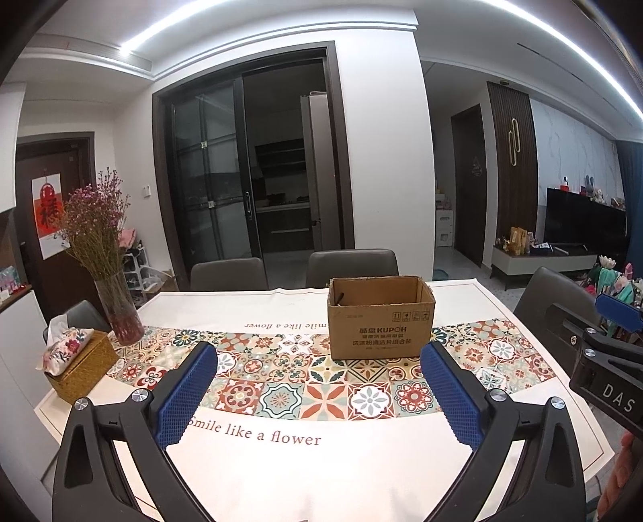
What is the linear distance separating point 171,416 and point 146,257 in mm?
2414

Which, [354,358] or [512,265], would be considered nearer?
[354,358]

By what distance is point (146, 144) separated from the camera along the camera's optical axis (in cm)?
153.3

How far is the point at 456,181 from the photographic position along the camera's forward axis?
3223 mm

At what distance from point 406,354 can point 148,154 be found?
7.558ft

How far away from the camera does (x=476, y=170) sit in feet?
8.455

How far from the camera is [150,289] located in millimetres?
1765

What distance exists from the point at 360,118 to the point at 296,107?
2.306 m

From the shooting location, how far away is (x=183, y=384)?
7.9cm

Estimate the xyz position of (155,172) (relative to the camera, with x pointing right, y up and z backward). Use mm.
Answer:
(-1371, 850, -1620)

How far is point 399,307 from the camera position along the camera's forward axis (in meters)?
0.488

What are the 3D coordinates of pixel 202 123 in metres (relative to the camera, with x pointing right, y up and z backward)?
(-0.935, 1.203, -1.567)

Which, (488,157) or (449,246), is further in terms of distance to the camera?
(449,246)

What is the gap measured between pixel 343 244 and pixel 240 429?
1.523m

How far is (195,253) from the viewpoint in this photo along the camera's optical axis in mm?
2017

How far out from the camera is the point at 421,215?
62.82 inches

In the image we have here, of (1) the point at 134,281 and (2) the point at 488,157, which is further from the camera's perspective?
(2) the point at 488,157
